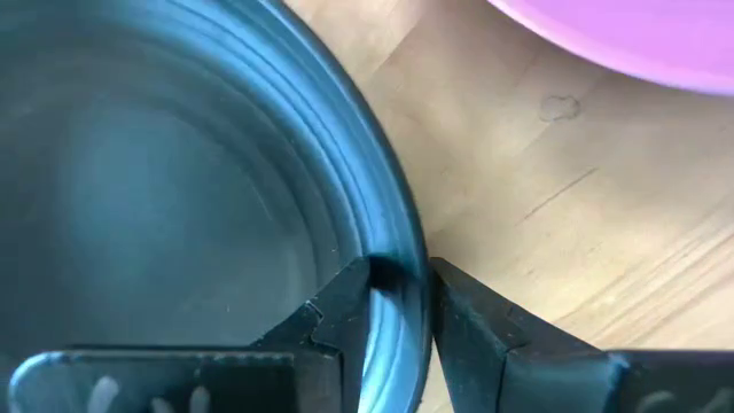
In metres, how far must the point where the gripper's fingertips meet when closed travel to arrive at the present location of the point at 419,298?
0.02

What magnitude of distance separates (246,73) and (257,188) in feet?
0.10

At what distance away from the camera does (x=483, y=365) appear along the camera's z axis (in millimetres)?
67

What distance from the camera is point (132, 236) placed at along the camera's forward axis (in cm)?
11.5

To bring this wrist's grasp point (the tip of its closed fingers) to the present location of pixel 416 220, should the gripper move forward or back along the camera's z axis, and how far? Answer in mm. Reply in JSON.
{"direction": "back", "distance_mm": 18}

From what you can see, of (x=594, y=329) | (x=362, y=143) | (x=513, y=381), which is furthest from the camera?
(x=594, y=329)

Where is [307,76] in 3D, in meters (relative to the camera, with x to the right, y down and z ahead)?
(-0.015, -0.032, 0.090)

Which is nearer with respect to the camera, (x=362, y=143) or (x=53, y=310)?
(x=362, y=143)

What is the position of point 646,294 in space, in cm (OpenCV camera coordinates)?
(8.0, 2.4, 10.6)

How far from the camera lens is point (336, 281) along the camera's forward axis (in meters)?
0.09

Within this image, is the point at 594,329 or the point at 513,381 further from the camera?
the point at 594,329

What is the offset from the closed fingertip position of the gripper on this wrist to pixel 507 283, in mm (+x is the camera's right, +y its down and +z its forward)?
(31, 3, 1)

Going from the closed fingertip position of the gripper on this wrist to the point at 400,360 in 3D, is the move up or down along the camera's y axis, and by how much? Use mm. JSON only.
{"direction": "down", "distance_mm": 22}

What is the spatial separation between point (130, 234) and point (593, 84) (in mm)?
139

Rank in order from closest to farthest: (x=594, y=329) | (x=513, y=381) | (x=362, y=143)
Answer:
(x=513, y=381) → (x=362, y=143) → (x=594, y=329)

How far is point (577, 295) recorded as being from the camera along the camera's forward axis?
0.11 meters

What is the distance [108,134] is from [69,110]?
1.3 centimetres

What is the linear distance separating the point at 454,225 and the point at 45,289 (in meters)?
0.14

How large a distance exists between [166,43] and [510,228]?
0.346ft

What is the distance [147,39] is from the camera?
9.6 cm

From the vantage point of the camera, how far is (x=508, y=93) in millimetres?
96

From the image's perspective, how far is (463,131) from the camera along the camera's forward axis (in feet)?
0.33

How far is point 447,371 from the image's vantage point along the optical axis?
0.282 feet

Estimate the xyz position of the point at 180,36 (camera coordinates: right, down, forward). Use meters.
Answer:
(-0.048, -0.044, 0.094)

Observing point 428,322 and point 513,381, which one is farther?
point 428,322

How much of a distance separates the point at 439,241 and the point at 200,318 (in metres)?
0.08

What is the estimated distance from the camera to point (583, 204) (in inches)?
4.00
